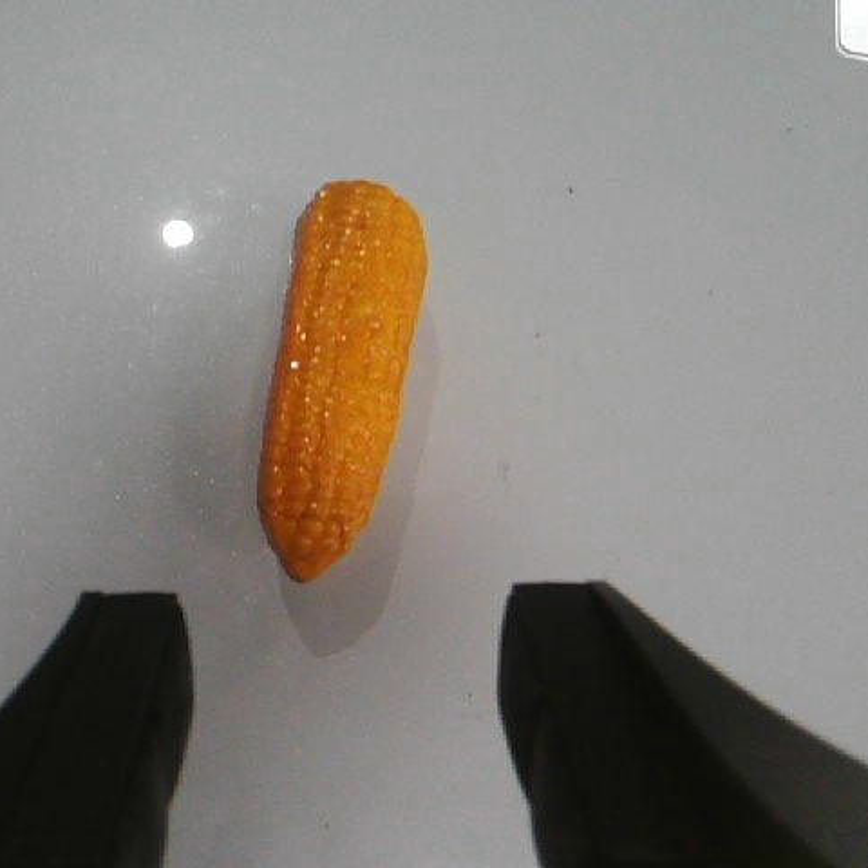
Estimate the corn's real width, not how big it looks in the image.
1.6 in

